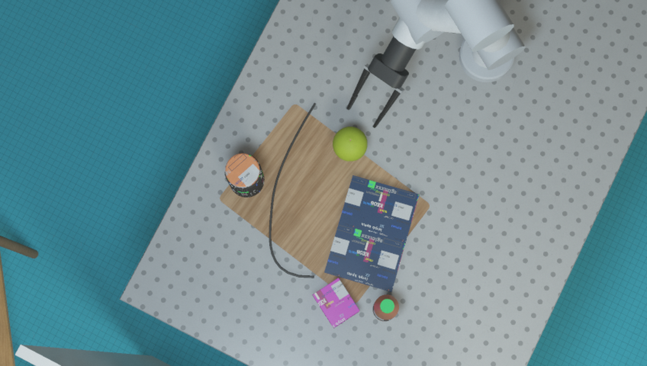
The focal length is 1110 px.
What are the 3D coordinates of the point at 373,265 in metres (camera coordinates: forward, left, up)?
(2.502, -0.113, -0.187)

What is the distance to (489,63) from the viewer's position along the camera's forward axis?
2.43 m

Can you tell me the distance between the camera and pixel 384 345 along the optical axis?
2.49 m

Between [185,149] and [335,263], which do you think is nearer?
[335,263]

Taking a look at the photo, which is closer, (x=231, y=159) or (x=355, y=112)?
(x=231, y=159)

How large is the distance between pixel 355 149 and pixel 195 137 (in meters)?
1.11

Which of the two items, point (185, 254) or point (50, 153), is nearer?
point (185, 254)

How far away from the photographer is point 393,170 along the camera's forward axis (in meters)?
2.55

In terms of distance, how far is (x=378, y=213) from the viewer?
2523mm

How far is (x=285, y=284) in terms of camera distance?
2.51 metres

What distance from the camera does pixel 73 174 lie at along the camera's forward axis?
3474mm

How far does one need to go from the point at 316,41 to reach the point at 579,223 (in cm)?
74.2

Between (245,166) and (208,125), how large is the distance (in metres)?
1.11

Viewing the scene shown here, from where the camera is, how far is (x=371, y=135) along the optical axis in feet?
8.43

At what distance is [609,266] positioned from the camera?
340.9cm

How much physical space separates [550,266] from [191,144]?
1384 mm

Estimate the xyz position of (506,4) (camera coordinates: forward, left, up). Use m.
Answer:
(2.618, -0.434, 0.422)
